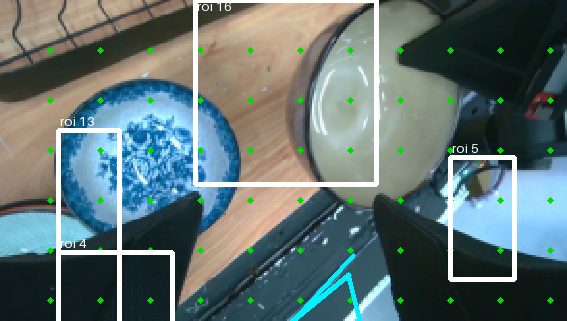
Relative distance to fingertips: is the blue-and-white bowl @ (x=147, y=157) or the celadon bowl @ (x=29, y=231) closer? the blue-and-white bowl
